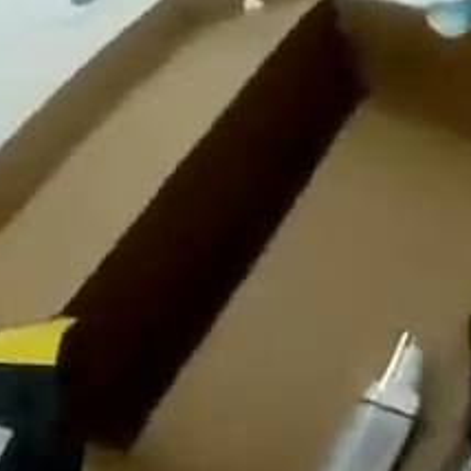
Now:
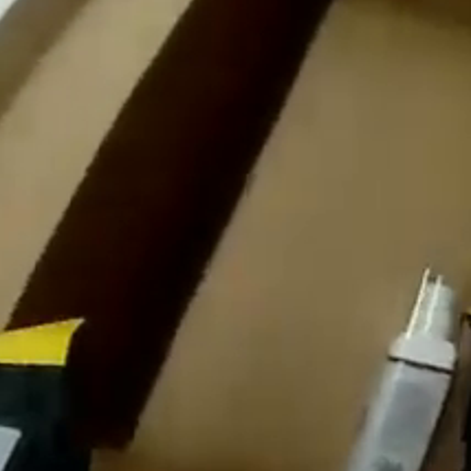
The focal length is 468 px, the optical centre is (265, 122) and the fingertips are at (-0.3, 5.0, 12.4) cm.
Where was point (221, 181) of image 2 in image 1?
[244, 242]
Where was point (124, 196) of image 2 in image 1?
[164, 241]
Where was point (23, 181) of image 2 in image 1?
[79, 217]
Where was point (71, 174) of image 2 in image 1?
[126, 217]
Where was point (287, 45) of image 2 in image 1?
[317, 133]
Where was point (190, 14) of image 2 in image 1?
[235, 104]
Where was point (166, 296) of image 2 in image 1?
[185, 328]
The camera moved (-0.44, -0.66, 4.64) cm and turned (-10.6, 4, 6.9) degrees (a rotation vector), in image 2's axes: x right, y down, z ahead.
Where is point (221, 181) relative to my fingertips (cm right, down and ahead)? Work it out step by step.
Match in image 1: (244, 242)
Lens distortion: too large to triangulate
Estimated depth ≈ 22.6 cm
Right of the camera = (x - centre x) × depth / focal length = (221 - 265) × 22.6 / 468 = -2.1 cm
Down from the camera = (y - centre y) × depth / focal length = (181 - 122) × 22.6 / 468 = 2.8 cm
Offset = (right, down, depth) - fingertips = (-2.1, 2.8, 22.6) - (-0.3, 5.0, 12.4) = (-1.8, -2.2, 10.2) cm
Between the fingers? no
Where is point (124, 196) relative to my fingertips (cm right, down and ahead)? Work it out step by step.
Match in image 1: (164, 241)
Lens distortion: small
Corrected for the turn = (164, 241) rotated by (10.6, -4, -6.9) degrees = (143, 166)
Shift in y = 166 - 196 = -30 px
Pixels from centre = 166 - 122 = 44 px
Depth = (focal length × move down - pixels from centre × move ahead) / shift = (468 × (-0.66) - 44 × 4.64) / (-30) = (-308.88 - 204.16) / (-30) = -513.04 / (-30) = 17.1 cm
Right of the camera ≈ -5.4 cm
Down from the camera ≈ 2.8 cm
Offset = (right, down, depth) - fingertips = (-5.4, 2.8, 17.1) - (-0.3, 5.0, 12.4) = (-5.1, -2.2, 4.7) cm
Between the fingers? no
